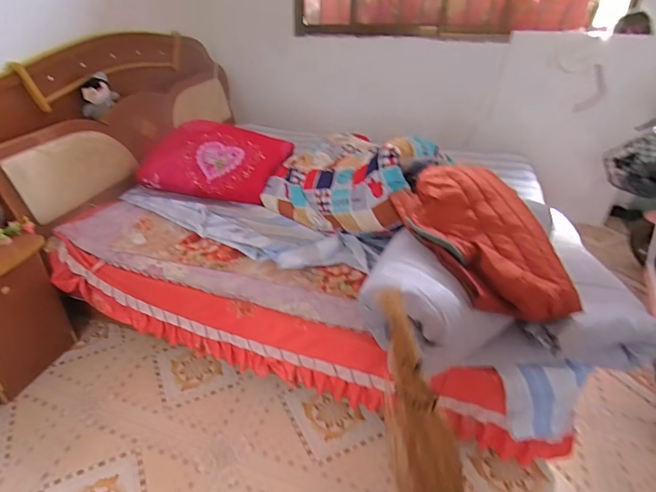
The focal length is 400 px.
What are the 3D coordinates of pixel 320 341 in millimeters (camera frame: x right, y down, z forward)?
(-28, 305, 1281)

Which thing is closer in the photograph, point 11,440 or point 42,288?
point 11,440

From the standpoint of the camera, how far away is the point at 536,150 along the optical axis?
8.206ft

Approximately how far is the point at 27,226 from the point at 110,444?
2.781ft

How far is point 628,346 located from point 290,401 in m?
1.02

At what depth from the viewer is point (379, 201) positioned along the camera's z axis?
4.247 feet

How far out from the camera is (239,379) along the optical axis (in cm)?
154.2

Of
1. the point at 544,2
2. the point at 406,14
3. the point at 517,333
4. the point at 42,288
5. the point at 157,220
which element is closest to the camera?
the point at 517,333

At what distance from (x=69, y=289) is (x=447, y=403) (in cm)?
140.1

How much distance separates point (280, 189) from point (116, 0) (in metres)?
1.40

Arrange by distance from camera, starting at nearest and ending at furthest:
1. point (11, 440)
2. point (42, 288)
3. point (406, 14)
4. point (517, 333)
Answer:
point (517, 333)
point (11, 440)
point (42, 288)
point (406, 14)

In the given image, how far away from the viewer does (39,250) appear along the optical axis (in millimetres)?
1407

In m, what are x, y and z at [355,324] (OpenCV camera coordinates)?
(0.079, 0.235, 1.220)

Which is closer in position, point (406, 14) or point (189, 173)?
point (189, 173)

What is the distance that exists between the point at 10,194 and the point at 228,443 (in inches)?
49.14

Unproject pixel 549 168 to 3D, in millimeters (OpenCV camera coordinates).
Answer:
(1299, -459, 2531)

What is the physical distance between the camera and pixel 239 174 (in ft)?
5.76

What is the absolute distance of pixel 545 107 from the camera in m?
2.36

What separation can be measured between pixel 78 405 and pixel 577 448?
1.76 m

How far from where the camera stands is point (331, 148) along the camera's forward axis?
1651 millimetres

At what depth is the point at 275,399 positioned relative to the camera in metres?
1.49

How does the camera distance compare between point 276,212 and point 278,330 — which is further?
point 276,212

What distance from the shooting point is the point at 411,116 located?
2694 mm
